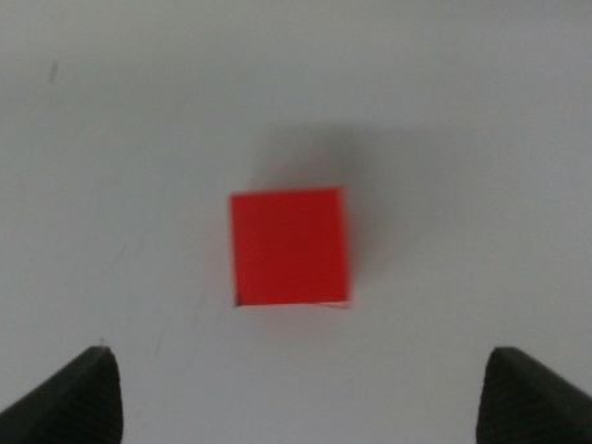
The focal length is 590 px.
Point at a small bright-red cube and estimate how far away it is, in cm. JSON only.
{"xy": [288, 228], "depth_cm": 25.1}
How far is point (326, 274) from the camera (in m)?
0.250
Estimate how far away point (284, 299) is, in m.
0.250
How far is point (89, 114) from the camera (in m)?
0.318
